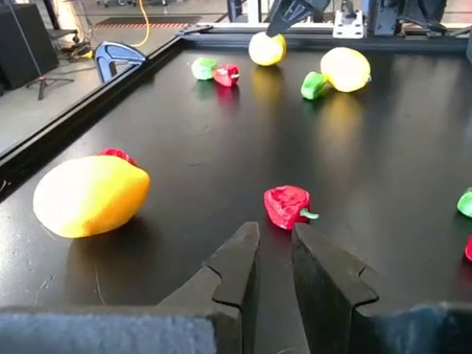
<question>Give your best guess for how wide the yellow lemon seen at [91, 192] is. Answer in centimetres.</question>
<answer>around 5.5 cm</answer>
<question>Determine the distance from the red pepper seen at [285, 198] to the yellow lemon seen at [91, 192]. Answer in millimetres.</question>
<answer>around 136 mm</answer>
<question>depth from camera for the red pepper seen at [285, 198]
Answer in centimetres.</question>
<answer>around 24.8 cm</answer>
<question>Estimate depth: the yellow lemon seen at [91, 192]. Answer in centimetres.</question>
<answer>around 23.2 cm</answer>
